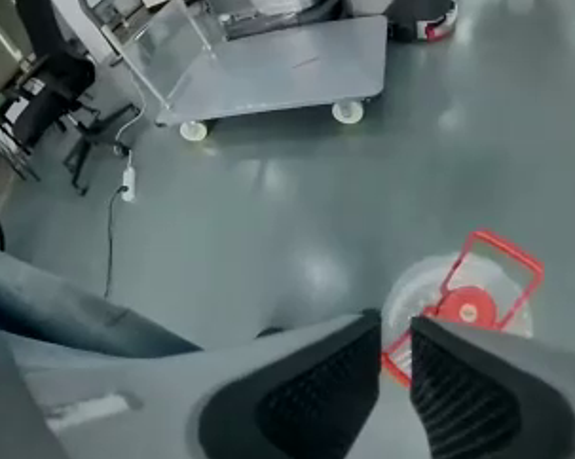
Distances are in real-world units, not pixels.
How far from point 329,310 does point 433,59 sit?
1.24 meters

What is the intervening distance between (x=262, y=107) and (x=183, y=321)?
0.84 meters

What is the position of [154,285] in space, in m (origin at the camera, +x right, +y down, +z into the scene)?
(-0.526, 0.222, 1.178)

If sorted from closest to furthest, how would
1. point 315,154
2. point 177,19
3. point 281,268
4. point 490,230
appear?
point 490,230
point 281,268
point 315,154
point 177,19

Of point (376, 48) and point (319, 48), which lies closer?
point (376, 48)

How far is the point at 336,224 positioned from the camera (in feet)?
3.14

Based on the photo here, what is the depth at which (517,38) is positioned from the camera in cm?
95.7

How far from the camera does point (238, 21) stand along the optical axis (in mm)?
1479

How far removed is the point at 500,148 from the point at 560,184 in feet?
0.85

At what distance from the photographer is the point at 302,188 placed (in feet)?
3.52

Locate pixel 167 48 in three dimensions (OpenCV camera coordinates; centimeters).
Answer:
(-67.3, -87.9, 134.6)

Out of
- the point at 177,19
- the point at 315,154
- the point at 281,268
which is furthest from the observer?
the point at 177,19

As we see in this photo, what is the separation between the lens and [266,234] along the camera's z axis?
1055 millimetres

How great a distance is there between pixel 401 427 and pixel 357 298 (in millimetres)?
379

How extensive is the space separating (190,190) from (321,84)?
2.389ft

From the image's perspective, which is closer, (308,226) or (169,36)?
(308,226)

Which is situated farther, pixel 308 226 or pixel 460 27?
pixel 460 27

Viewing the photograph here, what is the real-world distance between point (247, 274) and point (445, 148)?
32.71 inches

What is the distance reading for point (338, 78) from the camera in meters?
1.00

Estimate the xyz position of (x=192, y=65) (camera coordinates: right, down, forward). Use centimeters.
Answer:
(-58.1, -87.6, 150.4)

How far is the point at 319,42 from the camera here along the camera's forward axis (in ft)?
3.84

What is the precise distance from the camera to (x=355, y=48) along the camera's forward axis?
105.4 cm

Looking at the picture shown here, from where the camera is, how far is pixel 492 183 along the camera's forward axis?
770 millimetres
